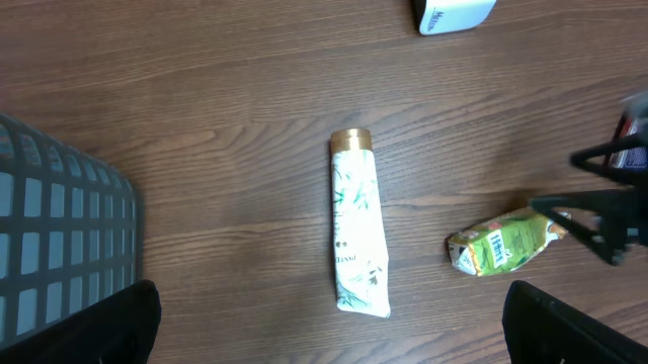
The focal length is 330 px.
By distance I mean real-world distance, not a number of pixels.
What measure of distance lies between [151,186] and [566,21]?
1.924 ft

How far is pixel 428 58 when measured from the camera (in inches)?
16.93

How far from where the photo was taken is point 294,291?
1.272ft

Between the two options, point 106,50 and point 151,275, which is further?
point 106,50

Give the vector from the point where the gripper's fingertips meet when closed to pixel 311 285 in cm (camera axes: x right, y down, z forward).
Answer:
(-1.6, 8.7, 29.4)

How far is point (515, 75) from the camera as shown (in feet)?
1.411

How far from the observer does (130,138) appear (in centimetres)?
40.7

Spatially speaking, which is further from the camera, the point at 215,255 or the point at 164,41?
the point at 164,41

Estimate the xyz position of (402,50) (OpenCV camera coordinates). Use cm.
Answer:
(10.1, -17.5, 43.1)

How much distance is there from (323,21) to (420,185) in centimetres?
24.9

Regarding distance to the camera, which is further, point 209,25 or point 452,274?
point 209,25

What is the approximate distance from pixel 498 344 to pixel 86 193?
1.497 ft

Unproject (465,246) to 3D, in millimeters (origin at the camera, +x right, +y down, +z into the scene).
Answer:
(150, 68, 353)

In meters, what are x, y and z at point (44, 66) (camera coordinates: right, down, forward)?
(-0.361, -0.150, 0.417)

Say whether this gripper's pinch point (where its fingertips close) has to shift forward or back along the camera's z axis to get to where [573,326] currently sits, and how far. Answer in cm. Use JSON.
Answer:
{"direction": "back", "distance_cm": 2.9}

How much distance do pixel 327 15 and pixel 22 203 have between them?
0.382m

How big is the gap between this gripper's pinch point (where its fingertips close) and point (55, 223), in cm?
23.3

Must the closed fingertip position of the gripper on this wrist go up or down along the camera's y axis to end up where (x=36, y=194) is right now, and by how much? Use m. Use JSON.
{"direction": "up", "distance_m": 0.026}

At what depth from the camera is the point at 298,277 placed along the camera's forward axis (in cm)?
39.0

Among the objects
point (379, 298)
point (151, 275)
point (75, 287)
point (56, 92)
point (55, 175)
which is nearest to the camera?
point (55, 175)

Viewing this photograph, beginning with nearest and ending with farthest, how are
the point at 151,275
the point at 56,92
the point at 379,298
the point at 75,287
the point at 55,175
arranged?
the point at 55,175
the point at 75,287
the point at 379,298
the point at 151,275
the point at 56,92

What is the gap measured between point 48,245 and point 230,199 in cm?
19.4

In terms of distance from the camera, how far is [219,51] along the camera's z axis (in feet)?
1.393

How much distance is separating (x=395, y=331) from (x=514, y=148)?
27.3 centimetres

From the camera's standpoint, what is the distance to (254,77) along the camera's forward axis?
42.1 centimetres

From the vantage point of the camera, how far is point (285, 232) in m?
0.396

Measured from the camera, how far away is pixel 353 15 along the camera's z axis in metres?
0.435
